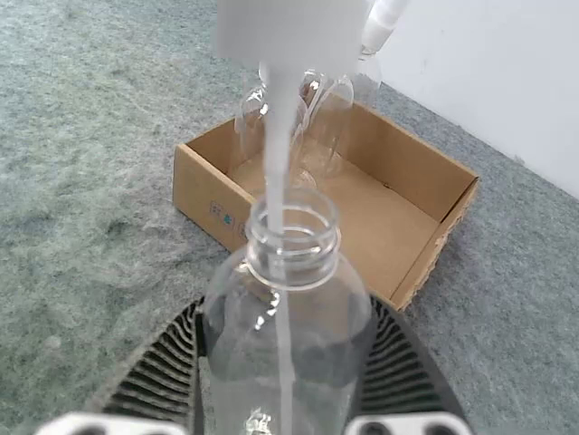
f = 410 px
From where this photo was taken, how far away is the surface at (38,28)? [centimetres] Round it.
About 43 cm from the camera.
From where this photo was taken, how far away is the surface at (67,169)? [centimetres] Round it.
About 31 cm from the camera.
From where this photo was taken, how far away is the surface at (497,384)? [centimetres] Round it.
About 30 cm from the camera.
